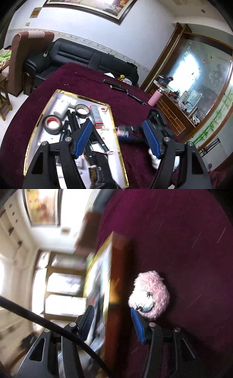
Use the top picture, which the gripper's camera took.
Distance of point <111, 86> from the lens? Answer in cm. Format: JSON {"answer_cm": 60.3}
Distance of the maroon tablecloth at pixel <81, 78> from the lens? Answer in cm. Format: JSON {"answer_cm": 50.3}
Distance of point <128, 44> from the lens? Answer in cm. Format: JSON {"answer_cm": 153.6}
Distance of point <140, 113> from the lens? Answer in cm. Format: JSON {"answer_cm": 51.8}
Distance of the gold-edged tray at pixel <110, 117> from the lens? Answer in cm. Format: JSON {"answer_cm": 32.2}
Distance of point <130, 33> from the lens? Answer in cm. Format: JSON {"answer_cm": 139.8}
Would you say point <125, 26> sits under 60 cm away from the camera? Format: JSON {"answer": false}
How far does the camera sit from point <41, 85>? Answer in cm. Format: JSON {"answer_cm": 27.0}
